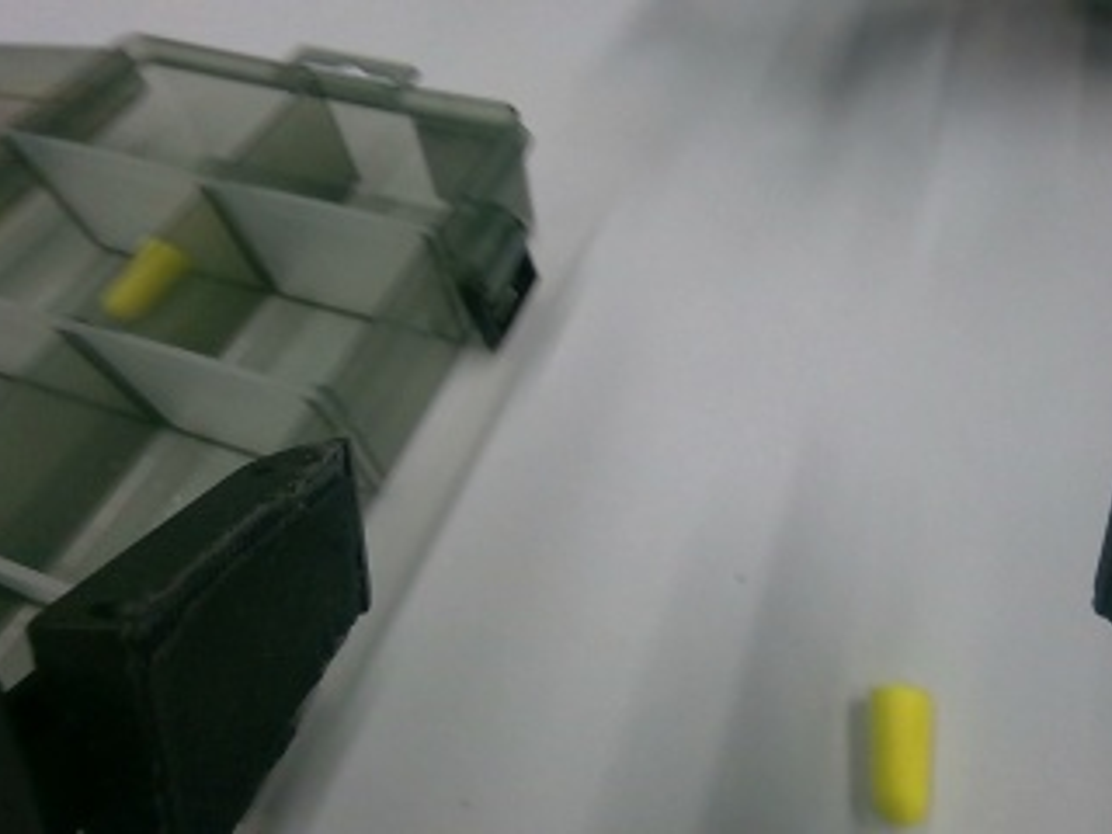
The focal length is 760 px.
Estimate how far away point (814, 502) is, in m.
0.186
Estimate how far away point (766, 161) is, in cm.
25.4
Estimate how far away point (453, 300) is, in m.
0.190
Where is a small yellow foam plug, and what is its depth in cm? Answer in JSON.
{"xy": [901, 707], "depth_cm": 14.7}
